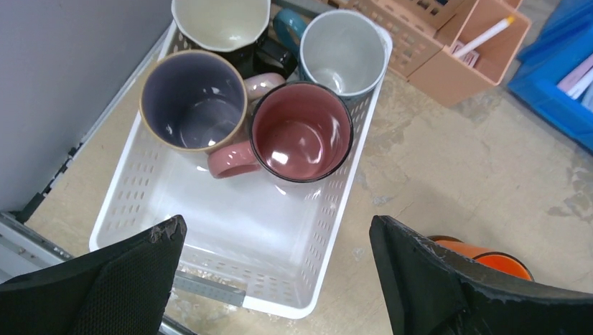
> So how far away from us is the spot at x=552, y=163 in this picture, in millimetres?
408mm
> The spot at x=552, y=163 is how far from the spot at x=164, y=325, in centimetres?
53.1cm
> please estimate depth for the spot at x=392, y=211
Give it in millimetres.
382mm
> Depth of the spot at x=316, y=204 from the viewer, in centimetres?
37.1cm
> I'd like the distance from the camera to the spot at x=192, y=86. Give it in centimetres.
30.1cm
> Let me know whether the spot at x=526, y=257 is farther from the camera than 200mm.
Yes
